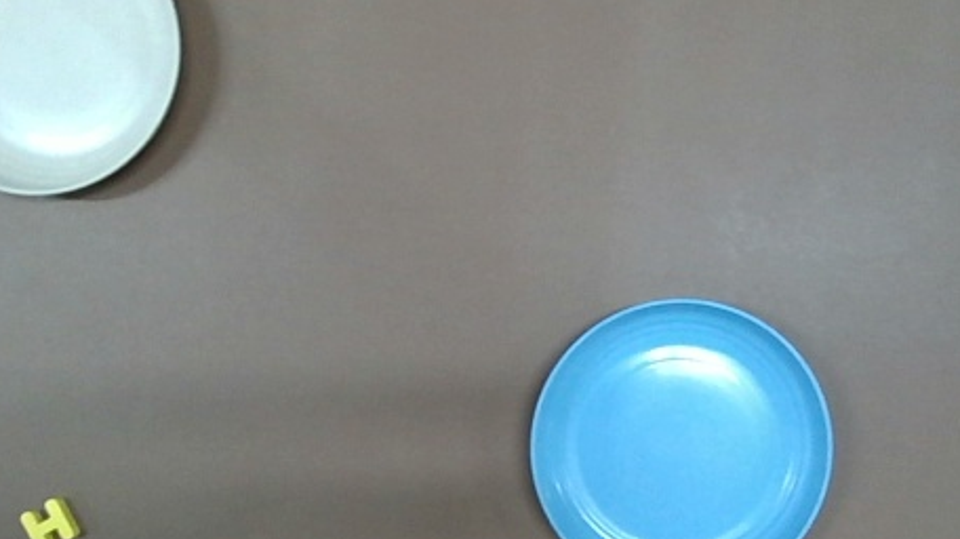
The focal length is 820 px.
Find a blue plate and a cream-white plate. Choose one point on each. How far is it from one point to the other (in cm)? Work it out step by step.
Blue plate: pixel (683, 420), depth ~ 55.0 cm
Cream-white plate: pixel (43, 13), depth ~ 56.2 cm
Offset across the image ~ 52.6 cm
Depth offset = 56.2 - 55.0 = 1.2 cm
Distance = sqrt(offset across the image**2 + depth offset**2) = sqrt(52.6**2 + 1.2**2) = 52.6 cm
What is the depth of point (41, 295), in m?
0.572
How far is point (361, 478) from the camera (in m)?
0.567
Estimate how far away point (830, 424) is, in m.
0.540
